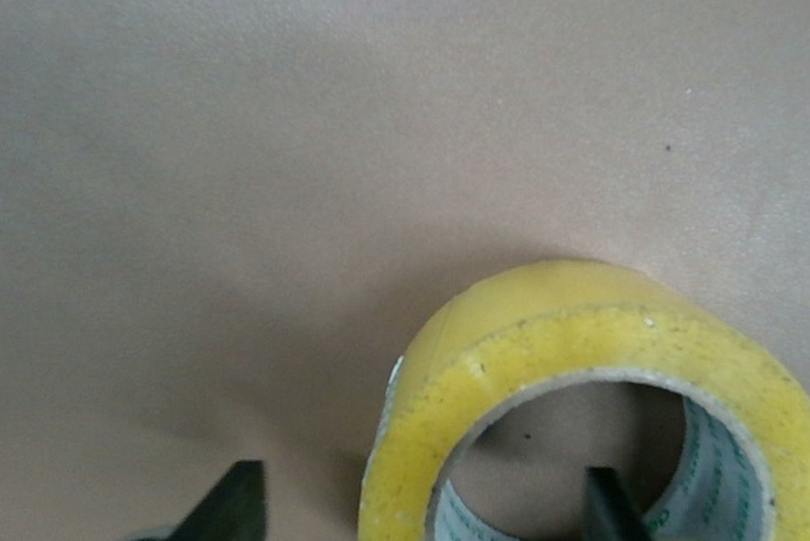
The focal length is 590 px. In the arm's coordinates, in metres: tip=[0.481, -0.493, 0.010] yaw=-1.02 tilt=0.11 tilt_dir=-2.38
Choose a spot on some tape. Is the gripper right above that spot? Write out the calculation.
Tape: pixel (580, 349)
Where the gripper would land: (426, 502)
Error right in the image: about 0.034 m
Error up in the image: about 0.057 m
Image right, in the arm's axes = (cos(yaw), sin(yaw)) = (cos(-1.02), sin(-1.02)) = (0.523, -0.852)
Image up, in the arm's axes = (-sin(yaw), cos(yaw)) = (0.852, 0.523)
Move = error right * image right + error up * image up = 0.034 * (0.523, -0.852) + 0.057 * (0.852, 0.523) = (0.066, 0.001) m
Goal = tip + move = (0.481, -0.493) + (0.066, 0.001) = (0.547, -0.492) m
Distance to move = sqrt(0.066^2 + 0.001^2) = 0.066 m
Lined up (within 0.02 m)? 0.066 >= 0.02, so no
